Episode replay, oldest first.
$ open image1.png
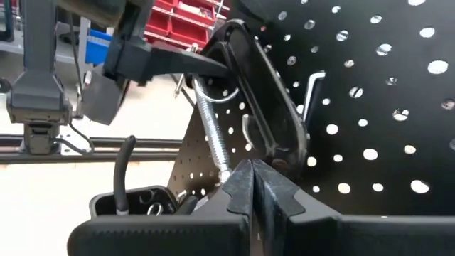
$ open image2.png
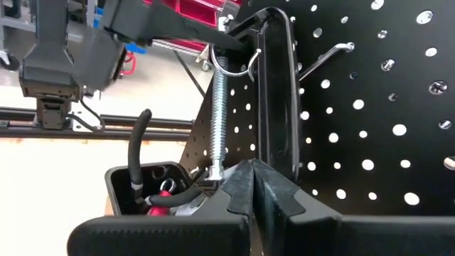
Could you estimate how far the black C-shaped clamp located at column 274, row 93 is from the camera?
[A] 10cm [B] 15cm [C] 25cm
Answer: [B]
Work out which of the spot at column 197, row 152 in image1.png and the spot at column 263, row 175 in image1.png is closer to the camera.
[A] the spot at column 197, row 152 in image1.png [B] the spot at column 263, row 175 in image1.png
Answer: [B]
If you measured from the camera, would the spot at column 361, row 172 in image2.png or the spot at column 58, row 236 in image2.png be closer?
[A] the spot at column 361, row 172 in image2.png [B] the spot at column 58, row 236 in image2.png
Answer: [A]
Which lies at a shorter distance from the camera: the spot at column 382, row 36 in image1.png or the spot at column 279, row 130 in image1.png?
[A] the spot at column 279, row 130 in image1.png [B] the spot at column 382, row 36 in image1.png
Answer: [B]
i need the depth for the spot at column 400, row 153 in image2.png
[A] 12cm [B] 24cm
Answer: [A]
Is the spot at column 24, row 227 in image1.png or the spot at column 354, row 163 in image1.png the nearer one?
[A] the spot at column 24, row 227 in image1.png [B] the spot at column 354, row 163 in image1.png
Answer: [B]
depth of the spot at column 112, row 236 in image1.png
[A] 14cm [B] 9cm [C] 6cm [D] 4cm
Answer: [D]
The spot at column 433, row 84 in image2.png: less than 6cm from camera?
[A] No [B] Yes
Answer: [A]
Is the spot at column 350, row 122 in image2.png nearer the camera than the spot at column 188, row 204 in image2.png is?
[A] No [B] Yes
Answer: [B]
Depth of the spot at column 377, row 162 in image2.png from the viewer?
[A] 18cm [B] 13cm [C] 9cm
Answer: [B]
